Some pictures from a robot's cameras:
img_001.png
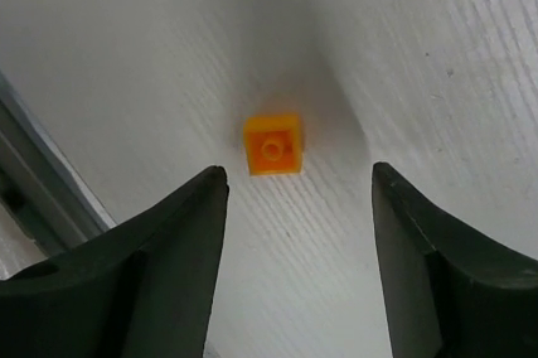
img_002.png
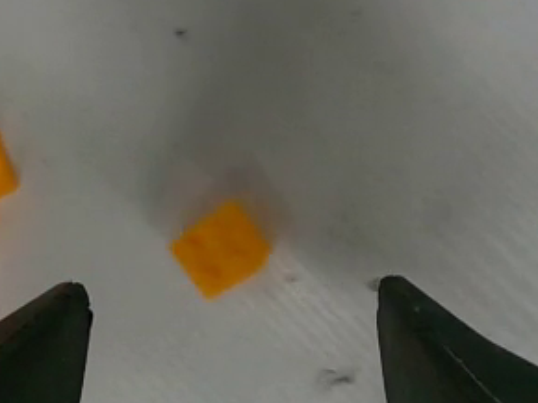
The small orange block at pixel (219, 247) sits 16.4 cm from the camera.
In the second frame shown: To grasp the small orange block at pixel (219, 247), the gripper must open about 2.0 cm.
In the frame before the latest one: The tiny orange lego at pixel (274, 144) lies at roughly 14.8 cm from the camera.
